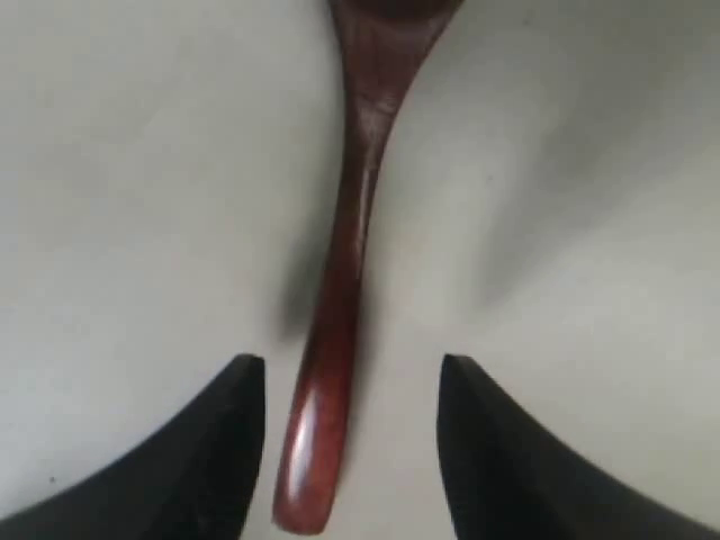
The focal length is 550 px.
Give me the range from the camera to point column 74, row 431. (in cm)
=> 14 cm
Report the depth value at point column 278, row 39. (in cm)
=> 12 cm
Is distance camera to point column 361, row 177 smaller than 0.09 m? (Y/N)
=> N
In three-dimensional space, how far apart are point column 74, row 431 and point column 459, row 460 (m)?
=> 0.10 m
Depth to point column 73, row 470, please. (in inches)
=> 6 in
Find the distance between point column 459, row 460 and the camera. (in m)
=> 0.10 m
